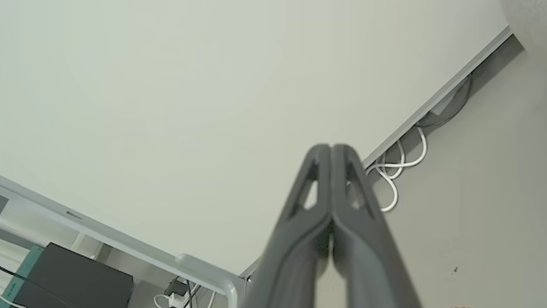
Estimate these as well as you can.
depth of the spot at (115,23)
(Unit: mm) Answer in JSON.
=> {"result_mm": 704}
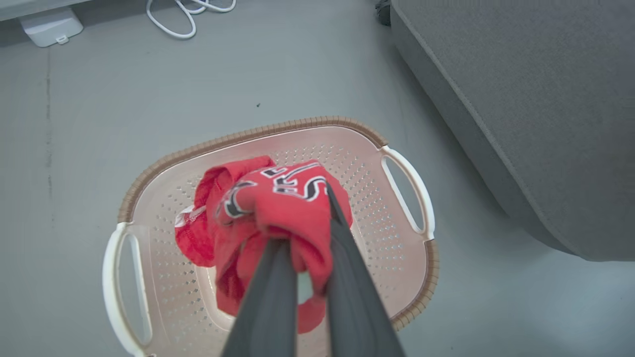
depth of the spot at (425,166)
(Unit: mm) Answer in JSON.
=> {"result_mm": 467}
